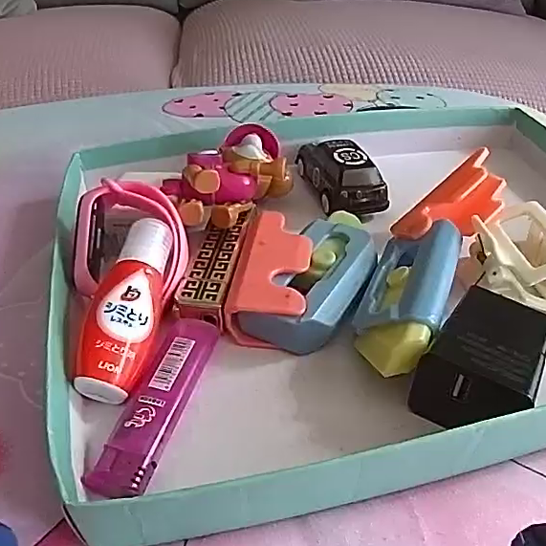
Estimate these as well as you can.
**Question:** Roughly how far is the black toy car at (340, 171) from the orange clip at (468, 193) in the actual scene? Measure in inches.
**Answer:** 2.7 in

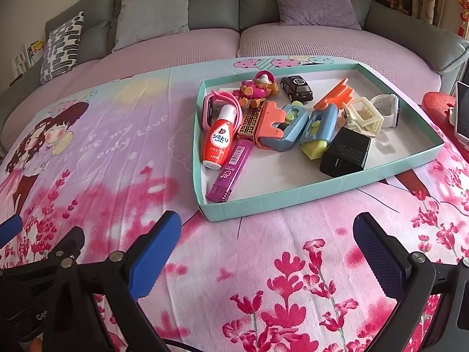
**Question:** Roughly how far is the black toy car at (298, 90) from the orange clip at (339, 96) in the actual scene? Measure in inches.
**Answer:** 2.5 in

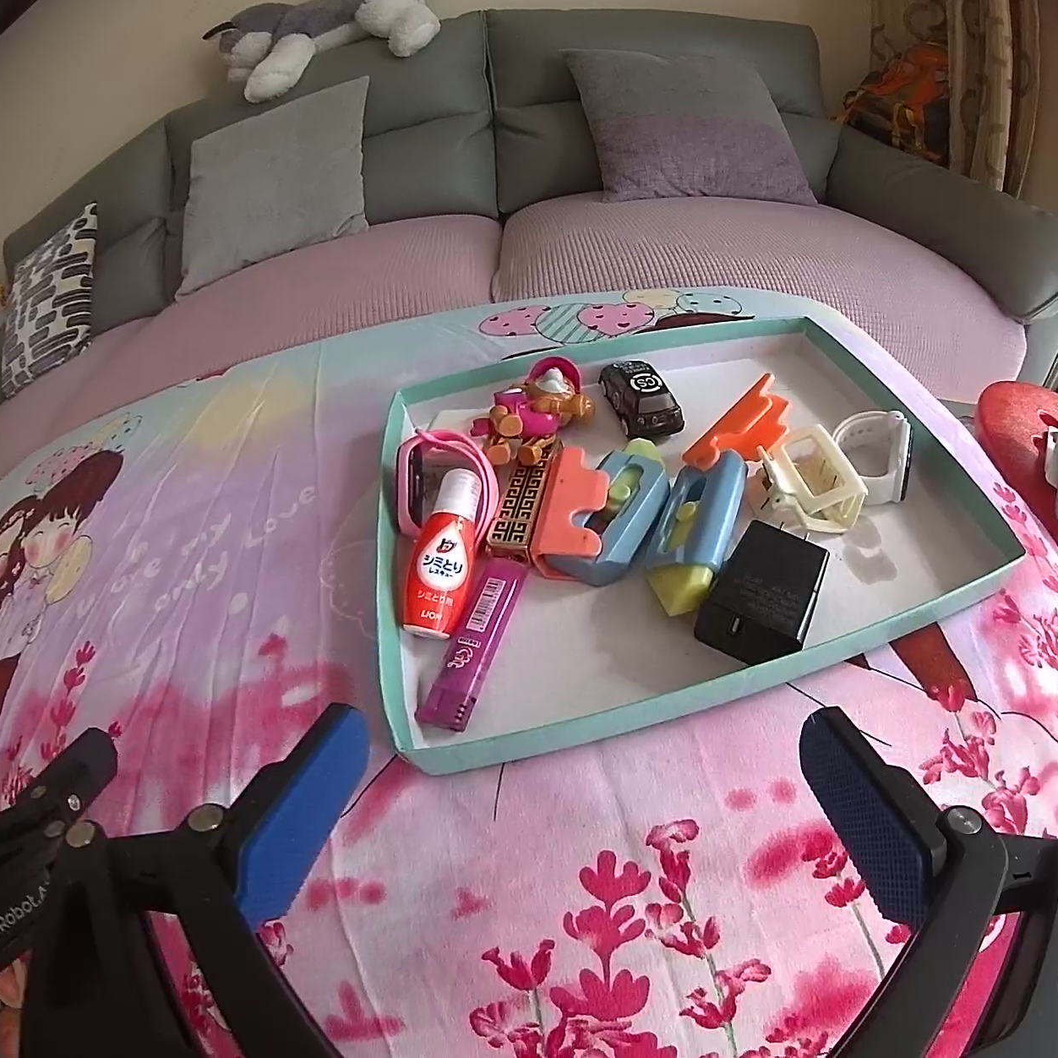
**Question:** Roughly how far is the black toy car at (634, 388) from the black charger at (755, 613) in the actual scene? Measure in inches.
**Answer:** 5.9 in

